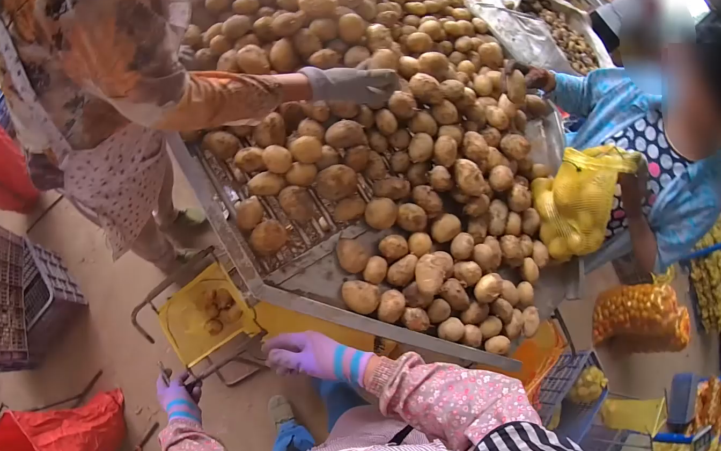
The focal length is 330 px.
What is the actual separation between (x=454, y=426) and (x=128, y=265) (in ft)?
4.290

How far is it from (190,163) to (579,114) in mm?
921

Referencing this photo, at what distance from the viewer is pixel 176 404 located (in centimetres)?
43.1

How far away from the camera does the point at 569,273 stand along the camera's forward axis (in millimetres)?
718

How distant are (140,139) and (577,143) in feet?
3.317

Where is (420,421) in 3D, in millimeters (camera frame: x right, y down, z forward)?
(91, 265, 393)

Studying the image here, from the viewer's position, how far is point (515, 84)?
0.605m

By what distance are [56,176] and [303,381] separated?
3.892ft

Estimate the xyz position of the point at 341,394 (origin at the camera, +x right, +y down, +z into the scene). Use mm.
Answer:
(-51, 524, 936)

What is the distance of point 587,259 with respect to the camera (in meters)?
0.751

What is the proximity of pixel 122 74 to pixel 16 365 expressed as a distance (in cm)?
113.1

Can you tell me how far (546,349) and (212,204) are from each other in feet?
2.950

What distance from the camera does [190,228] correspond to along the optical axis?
1232 millimetres

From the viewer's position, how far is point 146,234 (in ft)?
2.572

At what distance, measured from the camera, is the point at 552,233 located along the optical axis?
675 mm

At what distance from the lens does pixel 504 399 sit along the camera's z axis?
0.321 m

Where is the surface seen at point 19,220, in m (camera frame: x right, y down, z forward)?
(-1.514, -0.091, 0.889)

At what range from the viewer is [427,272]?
563 mm
